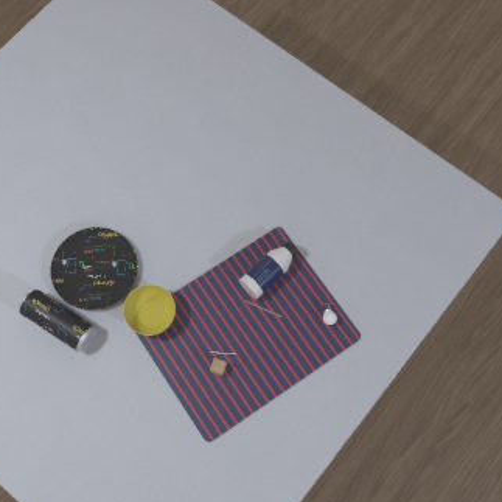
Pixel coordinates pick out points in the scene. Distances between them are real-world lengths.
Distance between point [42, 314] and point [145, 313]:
176mm
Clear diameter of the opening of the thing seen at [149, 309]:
89mm
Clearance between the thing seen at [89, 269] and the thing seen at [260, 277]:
187mm
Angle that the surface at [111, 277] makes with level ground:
0°
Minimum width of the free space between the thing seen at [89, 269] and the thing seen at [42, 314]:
11mm
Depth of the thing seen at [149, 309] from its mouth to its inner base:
37mm
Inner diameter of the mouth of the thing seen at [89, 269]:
156mm
